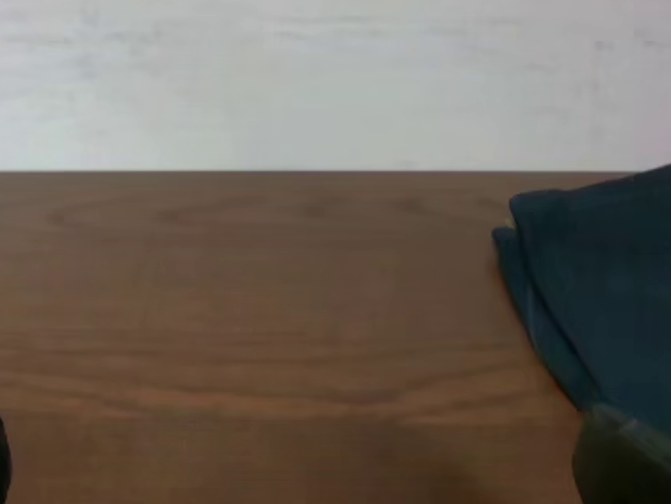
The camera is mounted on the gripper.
> Relative to the camera, is the spot at (162, 344) nearer than the spot at (513, 177)? True or false?
true
> Is the spot at (428, 8) less than 30 cm away from where the picture was taken? True or false?
false
> what's the gap in depth from the spot at (323, 435) to the spot at (276, 166)
Report lengths in cm.
28.6 cm
> The spot at (620, 198) and the spot at (613, 22): which of them is farther from the lens?
the spot at (613, 22)
